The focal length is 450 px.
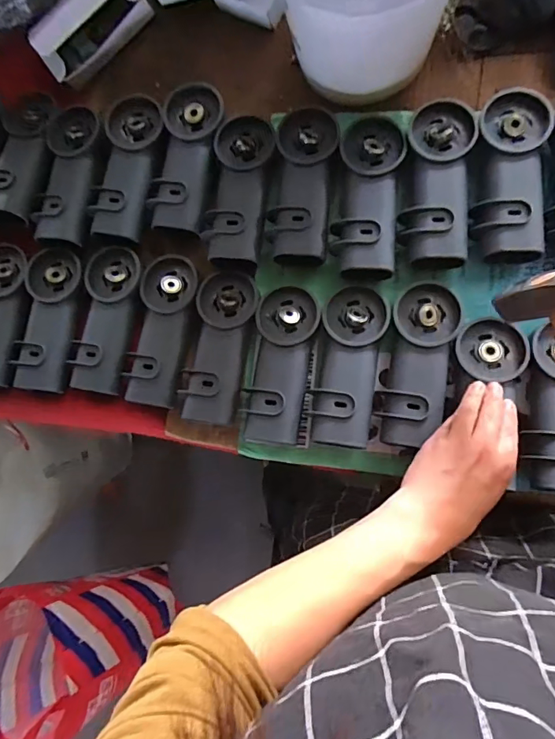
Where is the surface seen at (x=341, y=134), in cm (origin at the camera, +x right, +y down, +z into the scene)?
(6.6, -24.3, 46.8)

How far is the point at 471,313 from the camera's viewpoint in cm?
45.1

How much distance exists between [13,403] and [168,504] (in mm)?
868

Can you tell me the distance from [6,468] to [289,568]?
2.656ft

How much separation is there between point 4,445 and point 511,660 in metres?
0.99

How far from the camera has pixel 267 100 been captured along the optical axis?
53.3cm

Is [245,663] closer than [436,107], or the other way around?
[245,663]

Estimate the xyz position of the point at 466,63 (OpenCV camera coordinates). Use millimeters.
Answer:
(200, -325, 482)

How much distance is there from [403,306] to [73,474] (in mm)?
915

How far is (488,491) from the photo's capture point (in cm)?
35.0

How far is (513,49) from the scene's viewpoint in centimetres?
46.7

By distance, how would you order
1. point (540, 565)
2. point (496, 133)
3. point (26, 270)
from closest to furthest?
point (540, 565), point (496, 133), point (26, 270)

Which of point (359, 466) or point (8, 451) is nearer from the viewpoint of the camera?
point (359, 466)

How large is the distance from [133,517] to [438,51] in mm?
1225

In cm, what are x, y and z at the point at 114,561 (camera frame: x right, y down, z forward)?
(-44.0, 52.0, 122.8)

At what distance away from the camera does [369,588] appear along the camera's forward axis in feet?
1.01

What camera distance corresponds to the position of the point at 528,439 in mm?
425

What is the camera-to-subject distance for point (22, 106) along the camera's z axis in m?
0.54

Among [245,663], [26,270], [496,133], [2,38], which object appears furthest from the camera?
[2,38]

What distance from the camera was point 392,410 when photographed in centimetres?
43.9

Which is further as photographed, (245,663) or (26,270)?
(26,270)

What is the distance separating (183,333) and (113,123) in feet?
0.83

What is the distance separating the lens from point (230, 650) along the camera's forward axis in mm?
262
